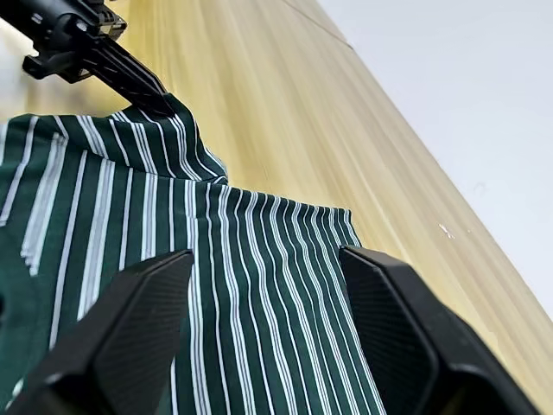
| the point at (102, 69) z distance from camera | 0.203 meters |
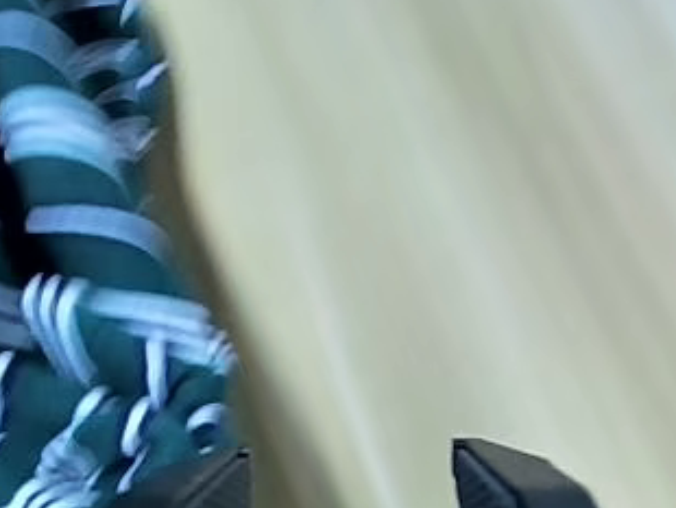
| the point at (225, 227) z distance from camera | 0.208 meters |
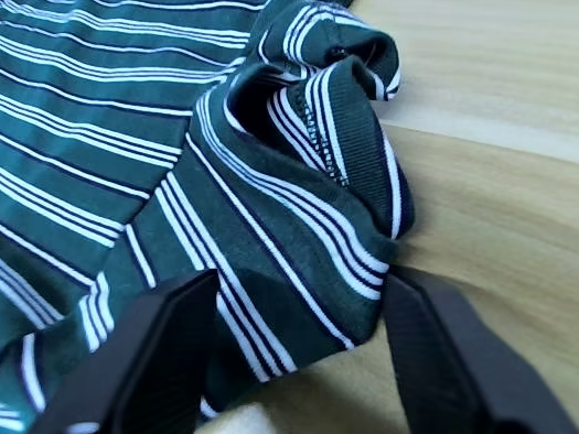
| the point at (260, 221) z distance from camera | 0.116 meters |
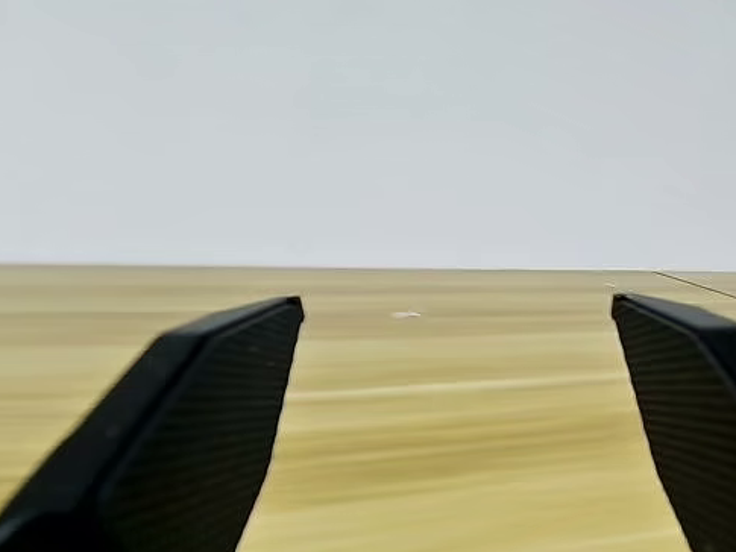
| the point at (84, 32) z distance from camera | 0.595 meters |
